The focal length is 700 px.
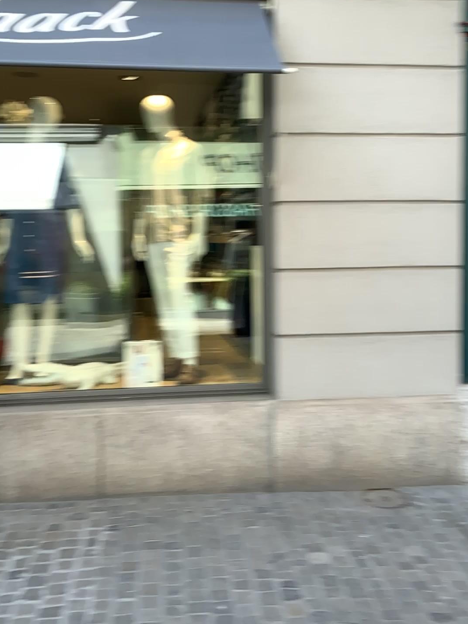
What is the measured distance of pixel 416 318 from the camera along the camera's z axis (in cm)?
429

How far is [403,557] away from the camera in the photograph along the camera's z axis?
3420 mm

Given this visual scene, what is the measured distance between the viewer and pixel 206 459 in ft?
14.0

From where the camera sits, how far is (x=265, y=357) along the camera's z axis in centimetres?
433

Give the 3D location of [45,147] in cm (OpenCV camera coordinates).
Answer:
(-121, -106, 453)

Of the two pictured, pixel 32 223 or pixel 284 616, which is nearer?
pixel 284 616

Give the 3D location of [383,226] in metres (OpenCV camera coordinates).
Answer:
(0.91, -0.52, 4.21)

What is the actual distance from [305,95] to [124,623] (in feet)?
9.61

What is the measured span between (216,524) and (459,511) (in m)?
1.37

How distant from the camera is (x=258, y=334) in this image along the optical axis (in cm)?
437

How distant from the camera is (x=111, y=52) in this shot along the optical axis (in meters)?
3.50

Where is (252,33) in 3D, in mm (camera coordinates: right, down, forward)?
(98, -1511, 3737)

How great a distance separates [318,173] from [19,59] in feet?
5.75

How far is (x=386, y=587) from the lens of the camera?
3153 mm

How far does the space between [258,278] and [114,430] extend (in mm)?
1238

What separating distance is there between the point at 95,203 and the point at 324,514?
7.96ft

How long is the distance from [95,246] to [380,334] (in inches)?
76.4

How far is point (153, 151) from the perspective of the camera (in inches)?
181

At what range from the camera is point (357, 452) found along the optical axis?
4313 millimetres

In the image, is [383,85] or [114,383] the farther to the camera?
[114,383]

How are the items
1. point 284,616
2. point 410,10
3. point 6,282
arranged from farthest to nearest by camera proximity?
1. point 6,282
2. point 410,10
3. point 284,616

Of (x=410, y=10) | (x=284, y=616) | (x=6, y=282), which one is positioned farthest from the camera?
(x=6, y=282)

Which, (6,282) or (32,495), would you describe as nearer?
(32,495)
